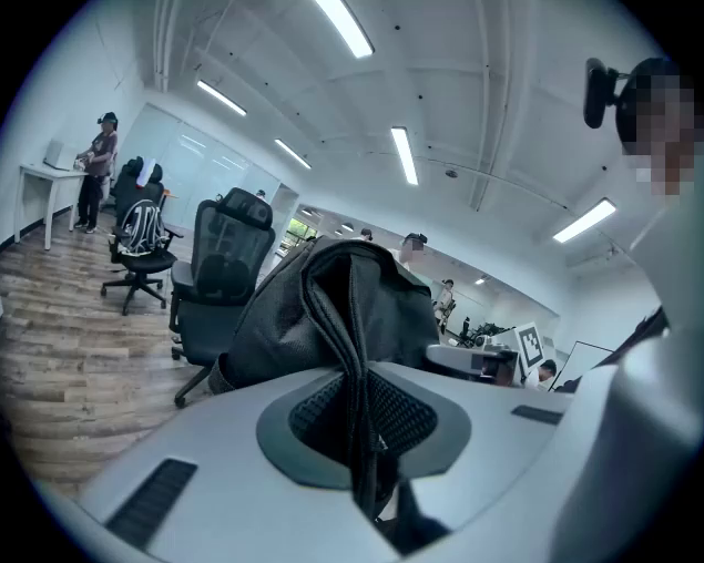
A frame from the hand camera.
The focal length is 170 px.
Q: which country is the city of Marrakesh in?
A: Morocco
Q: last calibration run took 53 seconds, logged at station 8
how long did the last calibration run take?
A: It took 53 seconds.
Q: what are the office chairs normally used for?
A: sitting at a desk
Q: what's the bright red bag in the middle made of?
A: it's black, not red; looks like fabric
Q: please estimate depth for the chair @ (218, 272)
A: Estimated at 2.8 ft.
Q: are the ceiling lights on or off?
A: The ceiling lights are on.
